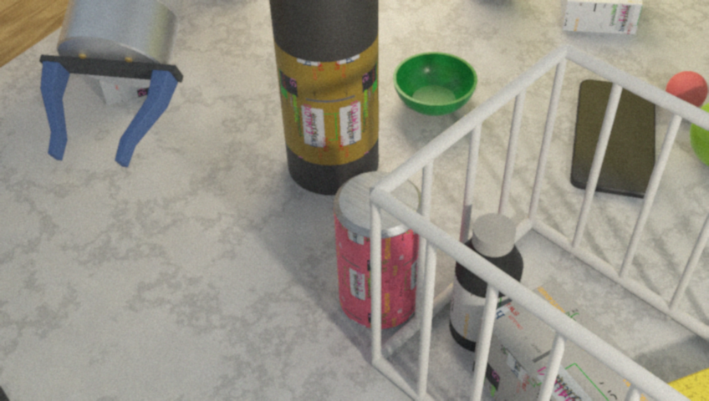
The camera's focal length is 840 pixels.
<question>What's the depth of the ball located at (688, 88) in this frame, in millimetres?</question>
<answer>825</answer>
<question>In three-dimensional space, how far apart are the can located at (392, 253) and the ball located at (688, 88), in millimetres?</question>
<answer>398</answer>
<question>Not the pixel distance, the real one: how far is the point at (652, 129) from the bowl located at (435, 83), in millimetres?</question>
<answer>222</answer>
<question>Tell me the distance from the viewpoint to the point at (652, 129). In millimetres, please.</question>
<answer>824</answer>
